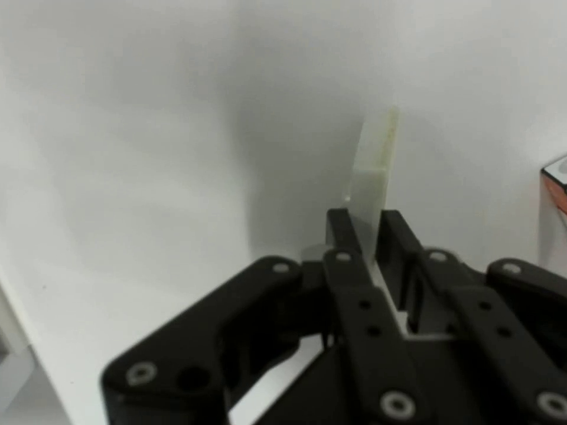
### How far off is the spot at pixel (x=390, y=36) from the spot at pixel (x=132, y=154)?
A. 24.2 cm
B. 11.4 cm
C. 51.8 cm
B.

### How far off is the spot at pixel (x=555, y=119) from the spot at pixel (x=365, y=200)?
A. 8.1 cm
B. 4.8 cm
A.

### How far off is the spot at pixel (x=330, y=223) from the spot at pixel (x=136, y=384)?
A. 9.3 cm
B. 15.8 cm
A.

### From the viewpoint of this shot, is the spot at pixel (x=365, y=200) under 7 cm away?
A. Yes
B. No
B.

